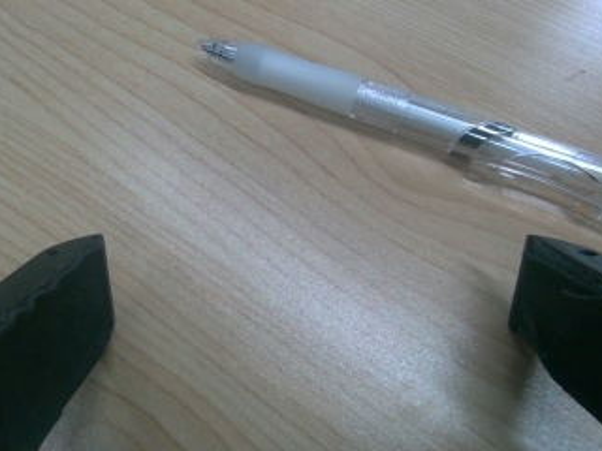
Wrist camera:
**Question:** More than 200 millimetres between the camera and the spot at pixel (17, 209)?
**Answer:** No

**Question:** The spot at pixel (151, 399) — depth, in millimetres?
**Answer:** Roughly 87 millimetres

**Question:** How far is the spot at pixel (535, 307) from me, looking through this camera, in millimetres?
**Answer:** Roughly 81 millimetres

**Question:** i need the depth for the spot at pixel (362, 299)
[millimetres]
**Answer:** Roughly 100 millimetres

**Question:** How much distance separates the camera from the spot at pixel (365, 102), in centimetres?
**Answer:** Roughly 11.7 centimetres

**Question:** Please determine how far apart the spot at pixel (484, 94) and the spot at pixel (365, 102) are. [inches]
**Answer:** Roughly 1.7 inches

